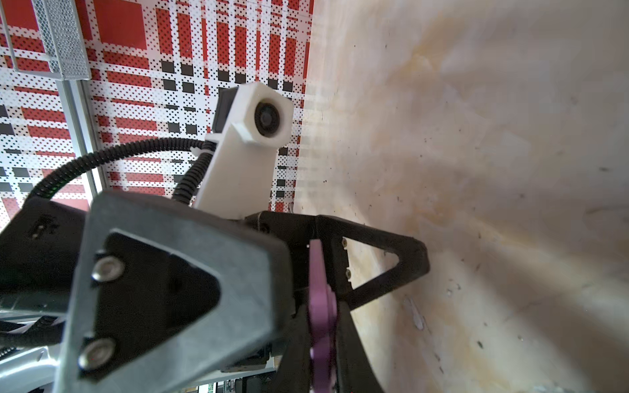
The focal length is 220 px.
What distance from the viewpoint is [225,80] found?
0.473 m

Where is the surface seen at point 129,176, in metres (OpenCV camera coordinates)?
(-0.408, -0.041, 0.503)

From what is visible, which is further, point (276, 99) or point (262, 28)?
point (262, 28)

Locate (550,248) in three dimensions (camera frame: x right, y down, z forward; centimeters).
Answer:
(8.1, 1.7, 7.5)

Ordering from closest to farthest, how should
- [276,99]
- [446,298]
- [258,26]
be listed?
1. [446,298]
2. [276,99]
3. [258,26]

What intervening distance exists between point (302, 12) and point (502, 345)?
56.3 cm

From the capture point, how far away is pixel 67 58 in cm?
37.4

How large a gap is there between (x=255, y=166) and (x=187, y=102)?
0.433 metres

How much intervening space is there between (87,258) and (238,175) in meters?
0.077

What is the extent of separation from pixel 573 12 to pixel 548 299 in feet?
0.293

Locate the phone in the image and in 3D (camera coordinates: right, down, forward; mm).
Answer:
[318,273], at (2, 30, 94)

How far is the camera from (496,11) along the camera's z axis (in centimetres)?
9.3

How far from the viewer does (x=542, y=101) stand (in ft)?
0.253

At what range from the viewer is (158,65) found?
0.437 m

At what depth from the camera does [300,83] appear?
51.0 centimetres

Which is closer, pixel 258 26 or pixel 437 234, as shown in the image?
pixel 437 234

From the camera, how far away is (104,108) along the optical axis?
446mm

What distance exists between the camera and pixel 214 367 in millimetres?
50
